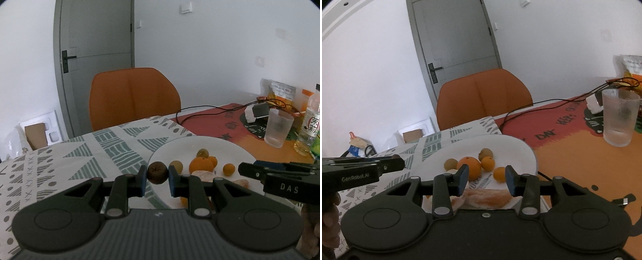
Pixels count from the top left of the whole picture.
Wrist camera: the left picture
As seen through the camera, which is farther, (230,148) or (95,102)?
(95,102)

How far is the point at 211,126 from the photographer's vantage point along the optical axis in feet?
1.519

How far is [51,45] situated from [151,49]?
1023 mm

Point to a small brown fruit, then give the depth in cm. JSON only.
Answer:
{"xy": [157, 175], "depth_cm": 13.3}

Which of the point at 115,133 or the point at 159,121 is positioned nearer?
the point at 115,133

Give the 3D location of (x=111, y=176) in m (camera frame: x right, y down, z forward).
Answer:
(-0.089, 0.081, 0.261)

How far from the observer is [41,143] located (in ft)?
3.938

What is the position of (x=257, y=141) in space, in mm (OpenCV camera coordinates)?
(300, 23, 381)

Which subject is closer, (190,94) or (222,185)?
(222,185)

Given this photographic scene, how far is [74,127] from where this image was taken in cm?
143.9

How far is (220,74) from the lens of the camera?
77.9 centimetres

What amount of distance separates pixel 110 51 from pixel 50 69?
0.666 m

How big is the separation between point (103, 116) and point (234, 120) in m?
0.528

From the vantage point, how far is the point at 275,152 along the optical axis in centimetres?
32.5

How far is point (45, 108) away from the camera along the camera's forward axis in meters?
1.181

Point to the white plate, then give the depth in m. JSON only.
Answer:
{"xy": [236, 145], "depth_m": 0.285}

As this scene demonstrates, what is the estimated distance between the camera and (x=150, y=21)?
44.36 inches

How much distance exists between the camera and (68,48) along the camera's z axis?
1085 millimetres

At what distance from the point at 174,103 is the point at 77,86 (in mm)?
1113

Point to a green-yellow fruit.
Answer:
(175, 166)
